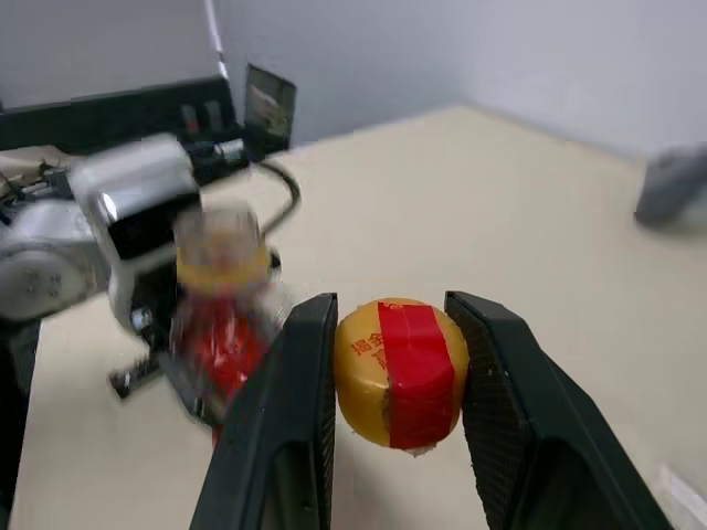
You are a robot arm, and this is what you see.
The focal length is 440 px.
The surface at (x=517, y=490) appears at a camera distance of 6 centimetres.
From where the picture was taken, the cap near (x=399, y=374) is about 8 centimetres away.
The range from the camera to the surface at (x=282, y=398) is 6 centimetres.
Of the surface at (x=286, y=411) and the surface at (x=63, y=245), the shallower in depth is the surface at (x=286, y=411).
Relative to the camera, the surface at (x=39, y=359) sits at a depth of 39 centimetres.
